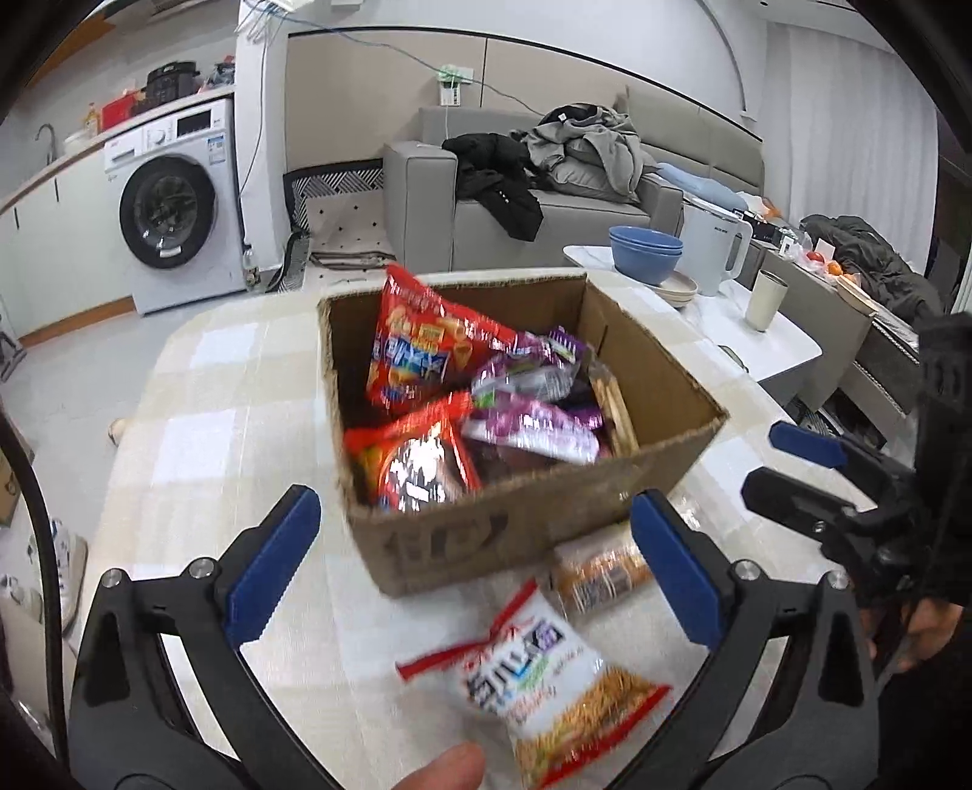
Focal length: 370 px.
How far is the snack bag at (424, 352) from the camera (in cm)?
25.3
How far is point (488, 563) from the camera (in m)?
0.21
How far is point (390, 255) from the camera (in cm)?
206.1
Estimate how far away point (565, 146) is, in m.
1.72
